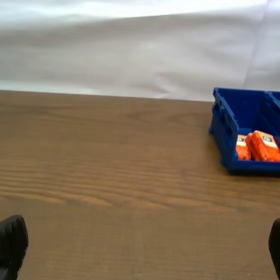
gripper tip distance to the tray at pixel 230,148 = 305 mm
